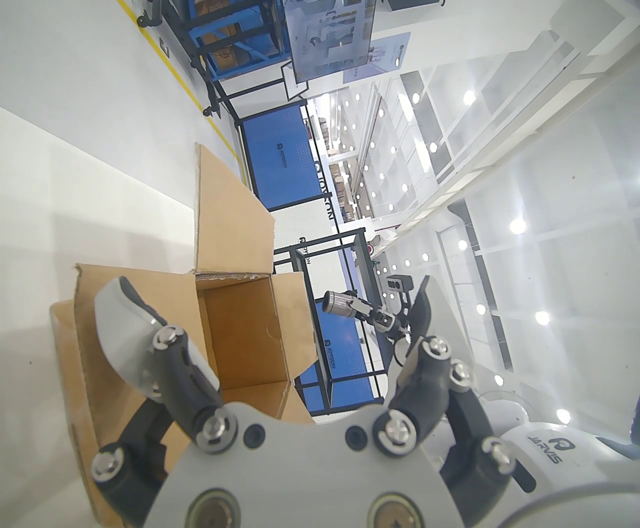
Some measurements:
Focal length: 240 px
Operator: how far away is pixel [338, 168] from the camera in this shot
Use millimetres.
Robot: about 5410 mm
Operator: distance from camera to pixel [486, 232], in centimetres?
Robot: about 429.1 cm
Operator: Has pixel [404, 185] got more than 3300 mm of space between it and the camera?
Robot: yep
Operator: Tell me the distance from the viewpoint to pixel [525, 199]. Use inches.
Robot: about 145.5 in
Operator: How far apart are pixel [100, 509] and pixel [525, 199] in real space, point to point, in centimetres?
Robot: about 531.6 cm
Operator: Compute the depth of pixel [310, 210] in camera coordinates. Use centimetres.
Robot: about 324.0 cm
